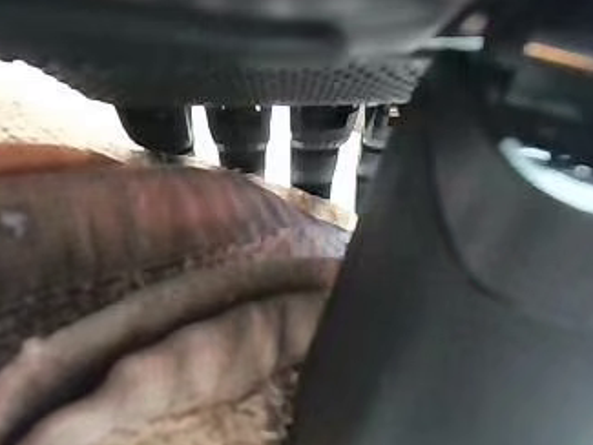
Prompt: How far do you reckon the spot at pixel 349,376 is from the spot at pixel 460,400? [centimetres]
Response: 1.5 centimeters.

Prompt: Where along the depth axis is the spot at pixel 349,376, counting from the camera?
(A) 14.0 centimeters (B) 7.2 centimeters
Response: (B) 7.2 centimeters

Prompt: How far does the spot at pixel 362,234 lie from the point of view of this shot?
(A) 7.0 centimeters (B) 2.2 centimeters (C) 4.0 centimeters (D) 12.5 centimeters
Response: (A) 7.0 centimeters

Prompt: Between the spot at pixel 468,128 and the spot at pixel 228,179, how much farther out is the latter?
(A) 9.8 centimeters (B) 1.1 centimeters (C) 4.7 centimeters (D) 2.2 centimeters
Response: (C) 4.7 centimeters

